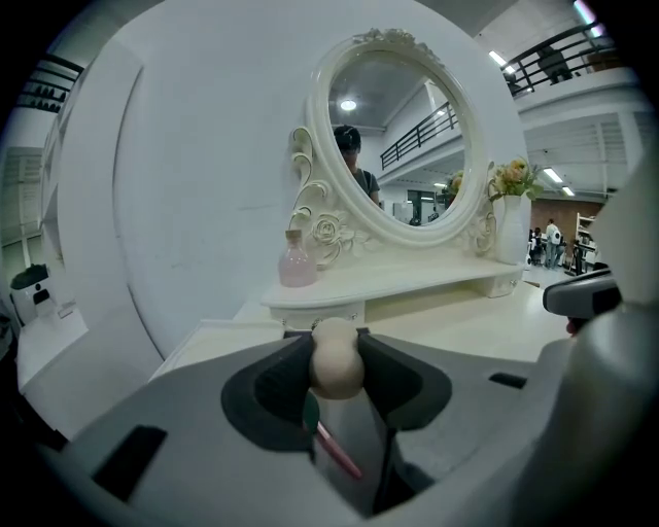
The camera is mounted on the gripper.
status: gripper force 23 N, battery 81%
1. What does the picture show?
A gripper holds a beige, rounded object in front of a white vanity with an oval mirror, a pink bottle and a vase of flowers.
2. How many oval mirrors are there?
There is one oval mirror.
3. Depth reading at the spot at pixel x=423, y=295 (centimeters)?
38.9 cm.
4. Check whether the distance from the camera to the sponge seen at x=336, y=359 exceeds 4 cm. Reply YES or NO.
YES.
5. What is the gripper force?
23 N
